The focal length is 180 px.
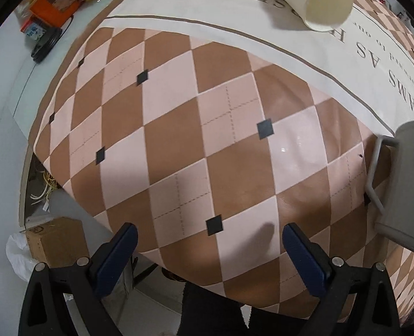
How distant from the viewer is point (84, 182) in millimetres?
147

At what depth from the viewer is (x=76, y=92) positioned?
0.155 metres

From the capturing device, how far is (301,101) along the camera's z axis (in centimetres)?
12.7

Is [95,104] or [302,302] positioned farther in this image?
[95,104]

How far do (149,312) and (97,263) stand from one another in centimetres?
105.8

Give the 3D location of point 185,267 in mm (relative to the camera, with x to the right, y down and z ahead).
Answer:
(-19, 83, 132)

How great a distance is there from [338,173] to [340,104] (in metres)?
0.065

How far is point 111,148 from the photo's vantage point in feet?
0.472

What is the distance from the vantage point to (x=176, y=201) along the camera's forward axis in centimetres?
13.5

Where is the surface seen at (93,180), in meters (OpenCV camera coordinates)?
(-0.110, 0.011, 0.145)

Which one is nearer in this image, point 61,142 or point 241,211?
point 241,211

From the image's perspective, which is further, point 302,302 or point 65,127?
point 65,127

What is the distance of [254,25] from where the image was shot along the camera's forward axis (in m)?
0.134

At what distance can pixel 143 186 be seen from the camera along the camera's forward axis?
13.9 centimetres

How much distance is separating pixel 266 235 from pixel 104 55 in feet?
0.829

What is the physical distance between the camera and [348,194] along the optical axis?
0.119 meters

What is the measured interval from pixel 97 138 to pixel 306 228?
0.205m
